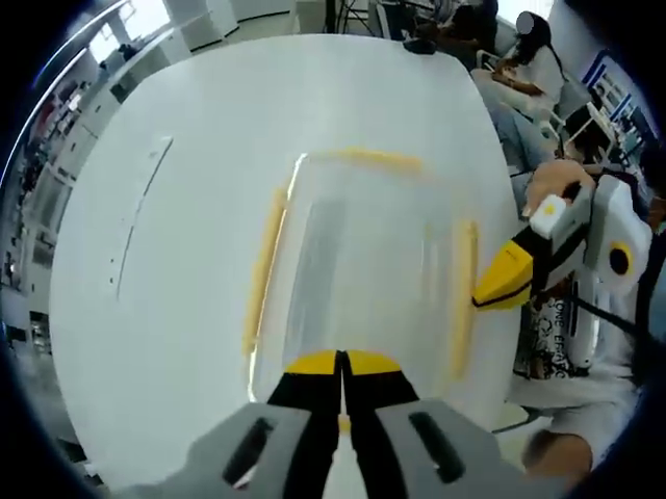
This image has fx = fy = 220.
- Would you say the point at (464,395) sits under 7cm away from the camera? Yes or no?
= no
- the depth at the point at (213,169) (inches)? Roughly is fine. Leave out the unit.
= 10
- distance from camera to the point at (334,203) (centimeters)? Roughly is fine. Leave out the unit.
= 24
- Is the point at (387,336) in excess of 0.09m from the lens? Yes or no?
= yes
